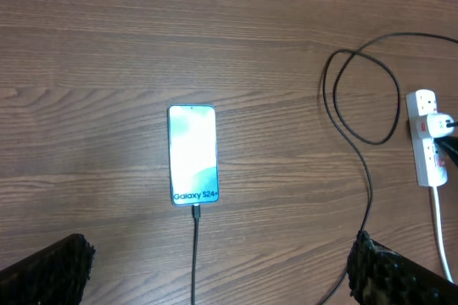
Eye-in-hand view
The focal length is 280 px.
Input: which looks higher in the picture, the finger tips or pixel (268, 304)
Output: The finger tips.
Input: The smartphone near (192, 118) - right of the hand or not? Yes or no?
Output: No.
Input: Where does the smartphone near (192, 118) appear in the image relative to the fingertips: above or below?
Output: Above.
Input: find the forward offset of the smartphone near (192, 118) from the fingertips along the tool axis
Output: 0.355 metres.
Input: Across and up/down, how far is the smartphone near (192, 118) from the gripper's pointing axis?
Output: Left: 0.051 metres, then down: 0.073 metres.
